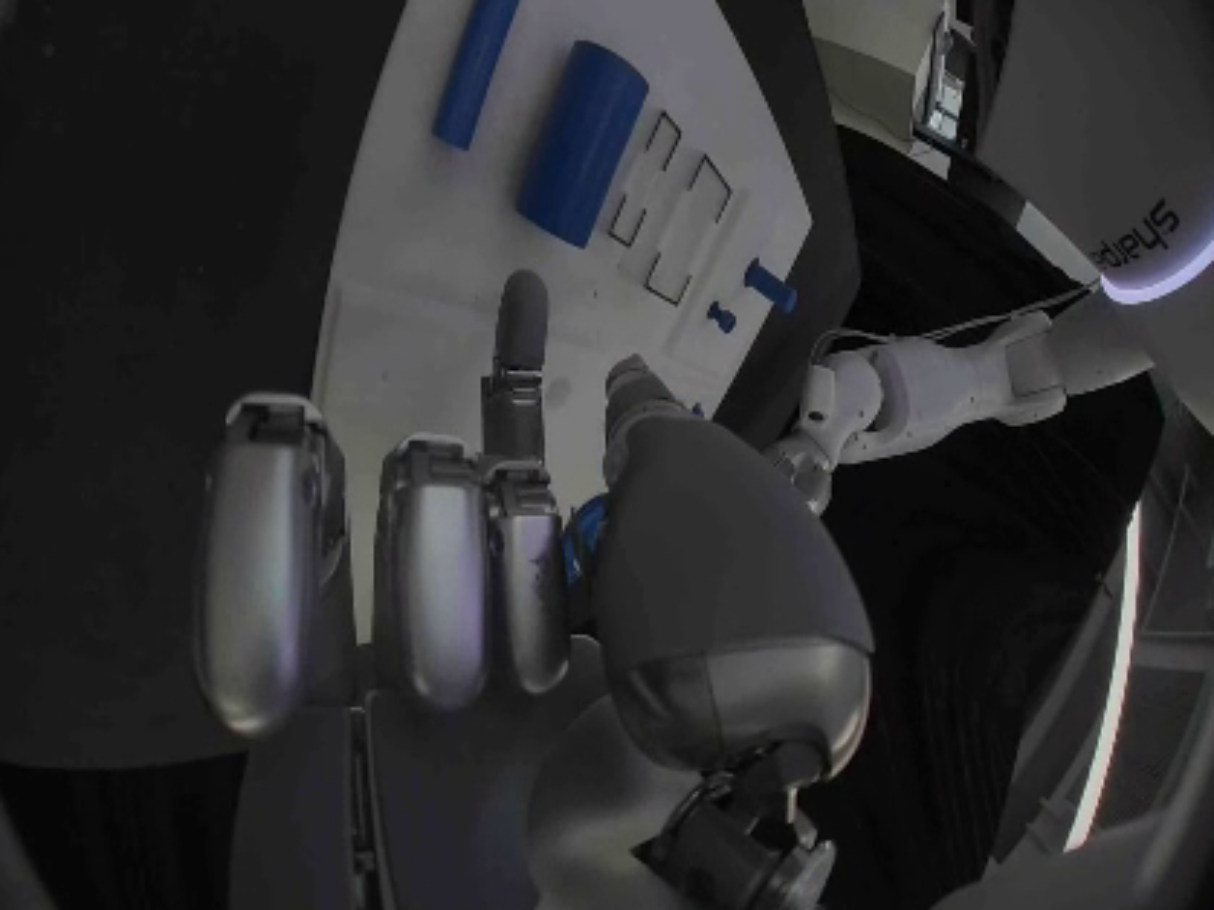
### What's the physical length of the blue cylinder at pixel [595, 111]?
roughly 0.058 metres

